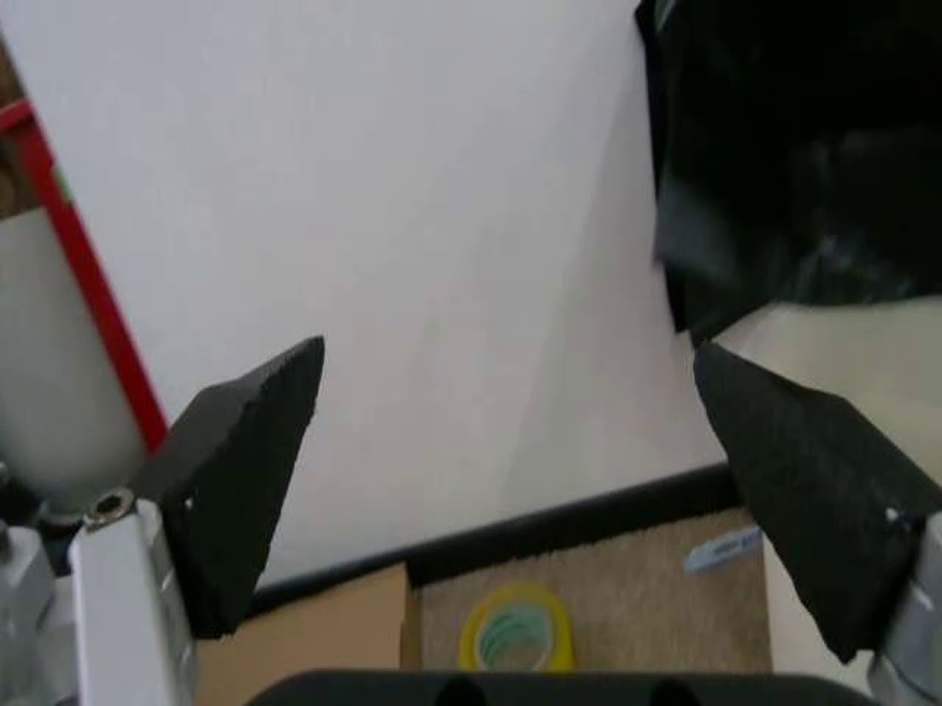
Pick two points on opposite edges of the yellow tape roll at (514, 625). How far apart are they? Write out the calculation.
Real span ≈ 11.8 cm
Opposite edges: (464, 625), (569, 627)
Apparent span = √((569 - 464)² + (627 - 625)²) = 105 px
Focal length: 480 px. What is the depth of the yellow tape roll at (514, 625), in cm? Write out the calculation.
Depth = focal length · real span / apparent span = 480 · 11.8 / 105 = 53.9 cm
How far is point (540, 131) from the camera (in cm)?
48.6
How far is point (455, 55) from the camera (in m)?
0.46
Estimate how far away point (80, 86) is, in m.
0.47
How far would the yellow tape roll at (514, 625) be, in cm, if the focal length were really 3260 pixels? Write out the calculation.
Depth = focal length · real span / apparent span = 3260 · 11.8 / 105 = 366.4 cm
